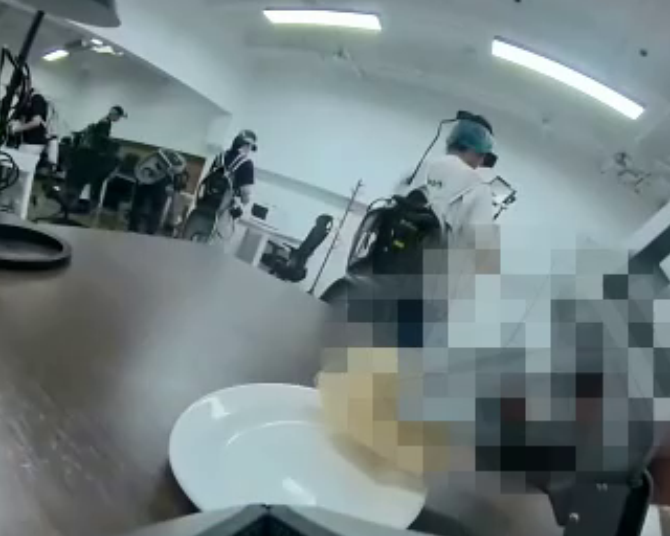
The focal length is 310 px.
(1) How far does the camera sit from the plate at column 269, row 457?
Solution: 14.3 centimeters
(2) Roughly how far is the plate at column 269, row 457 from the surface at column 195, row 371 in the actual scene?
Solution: 9.6 centimeters
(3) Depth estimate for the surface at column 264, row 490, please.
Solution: 12.0 centimeters
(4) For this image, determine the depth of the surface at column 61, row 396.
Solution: 11.5 centimeters
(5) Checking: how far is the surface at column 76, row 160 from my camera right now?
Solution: 235.7 centimeters
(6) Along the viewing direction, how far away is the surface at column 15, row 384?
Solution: 10.4 centimeters
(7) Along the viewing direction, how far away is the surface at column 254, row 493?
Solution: 11.6 centimeters
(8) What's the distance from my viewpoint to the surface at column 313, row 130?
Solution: 405.9 centimeters
